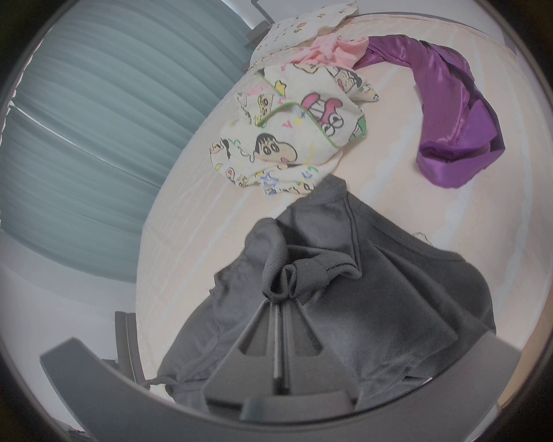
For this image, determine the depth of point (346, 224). 124 mm.
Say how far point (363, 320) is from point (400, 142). 174 mm.
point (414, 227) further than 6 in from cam No.
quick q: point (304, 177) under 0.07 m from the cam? No.
